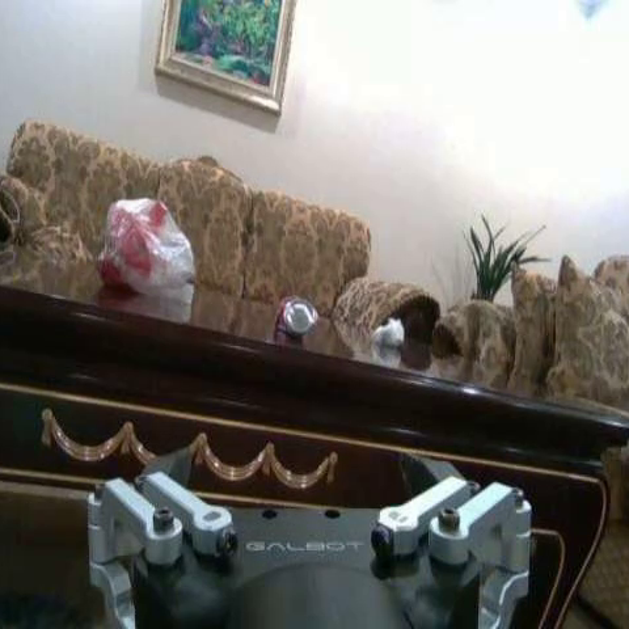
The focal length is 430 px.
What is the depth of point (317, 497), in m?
0.725
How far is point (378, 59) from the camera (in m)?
2.883
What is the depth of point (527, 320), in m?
1.719
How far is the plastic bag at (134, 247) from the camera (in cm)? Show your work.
True size ≈ 15.7 cm
Edges: (104, 247), (190, 247)
Size in pixels = 190 - 104 = 86 px
Distance = focal length × true size / size in pixels = 430 × 15.7 / 86 = 78.5 cm
